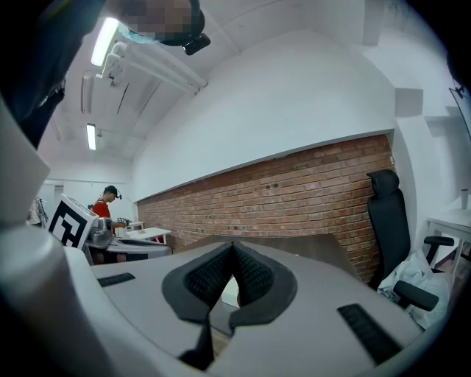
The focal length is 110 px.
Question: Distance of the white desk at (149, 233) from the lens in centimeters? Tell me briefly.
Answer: It's 144.4 cm away.

